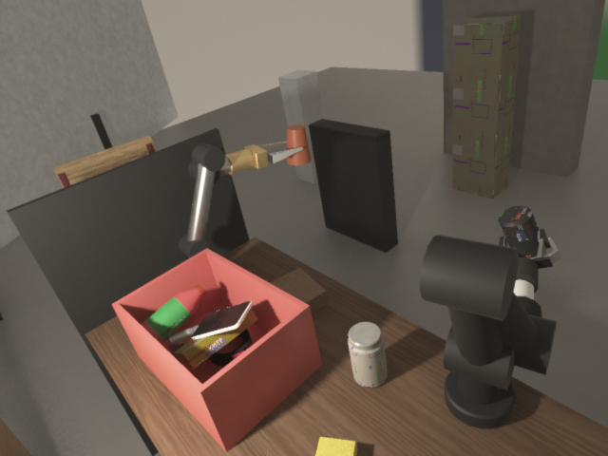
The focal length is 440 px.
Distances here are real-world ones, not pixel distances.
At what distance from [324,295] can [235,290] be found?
224 mm

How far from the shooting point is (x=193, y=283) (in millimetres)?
1109

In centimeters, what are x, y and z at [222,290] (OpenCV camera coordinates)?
(-21.5, 16.4, 115.1)

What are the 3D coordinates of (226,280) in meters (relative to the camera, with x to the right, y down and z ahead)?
(-0.195, 0.133, 1.098)

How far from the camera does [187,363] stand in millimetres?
917

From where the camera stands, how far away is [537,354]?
2.325 feet

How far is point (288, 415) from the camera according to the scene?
2.811 ft

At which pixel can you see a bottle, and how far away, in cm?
(174, 313), 98.2 cm

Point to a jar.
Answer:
(521, 230)

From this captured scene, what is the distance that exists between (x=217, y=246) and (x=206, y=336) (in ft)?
1.827

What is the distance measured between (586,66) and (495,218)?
3.112 feet

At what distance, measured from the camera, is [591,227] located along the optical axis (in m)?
2.236

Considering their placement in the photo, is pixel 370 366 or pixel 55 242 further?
pixel 55 242

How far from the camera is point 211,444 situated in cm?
83.2

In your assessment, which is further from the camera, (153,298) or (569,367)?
(569,367)

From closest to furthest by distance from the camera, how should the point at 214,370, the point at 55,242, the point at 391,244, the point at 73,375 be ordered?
the point at 214,370
the point at 55,242
the point at 73,375
the point at 391,244

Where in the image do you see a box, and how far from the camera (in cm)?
[210, 344], 93.6 cm

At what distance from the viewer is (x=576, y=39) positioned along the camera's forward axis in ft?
7.660

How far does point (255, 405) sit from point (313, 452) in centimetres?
13.8

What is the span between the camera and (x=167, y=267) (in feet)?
4.467
